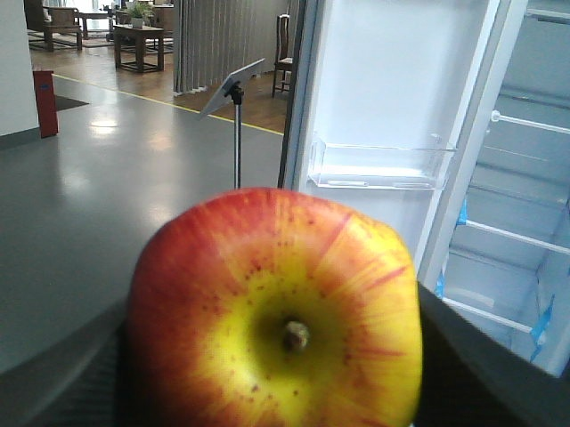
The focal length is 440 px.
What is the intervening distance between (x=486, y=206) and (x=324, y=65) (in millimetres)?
957

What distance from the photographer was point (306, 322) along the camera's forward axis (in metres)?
0.090

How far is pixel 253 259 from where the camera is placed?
0.089 metres

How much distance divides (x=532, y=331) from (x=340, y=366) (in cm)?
136.8

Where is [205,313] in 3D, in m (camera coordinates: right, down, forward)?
(-0.015, 0.023, 0.087)

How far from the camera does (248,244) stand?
3.53 inches

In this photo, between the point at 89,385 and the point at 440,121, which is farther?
the point at 440,121

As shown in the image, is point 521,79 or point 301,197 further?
point 521,79

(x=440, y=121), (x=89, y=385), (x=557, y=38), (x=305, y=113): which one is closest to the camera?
(x=89, y=385)

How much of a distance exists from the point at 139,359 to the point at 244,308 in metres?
0.024

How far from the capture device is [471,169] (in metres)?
1.007

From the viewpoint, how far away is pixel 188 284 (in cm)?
8.7

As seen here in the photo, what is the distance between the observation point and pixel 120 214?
279.4 cm

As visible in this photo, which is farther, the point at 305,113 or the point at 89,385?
the point at 305,113

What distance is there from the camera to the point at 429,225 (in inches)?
38.49

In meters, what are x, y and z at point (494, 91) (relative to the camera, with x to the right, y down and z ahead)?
(0.430, -0.219, 0.898)

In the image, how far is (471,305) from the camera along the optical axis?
161.2 cm

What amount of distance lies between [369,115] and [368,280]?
0.798 meters

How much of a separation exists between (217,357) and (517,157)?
1526 millimetres

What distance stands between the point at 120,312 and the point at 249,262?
0.034 m

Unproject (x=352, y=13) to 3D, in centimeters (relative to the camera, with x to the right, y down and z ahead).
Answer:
(12.0, -32.1, 76.6)

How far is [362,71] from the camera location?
32.06 inches

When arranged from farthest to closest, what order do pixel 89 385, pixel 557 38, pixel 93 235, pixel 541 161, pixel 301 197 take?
pixel 93 235 > pixel 541 161 > pixel 557 38 > pixel 301 197 > pixel 89 385
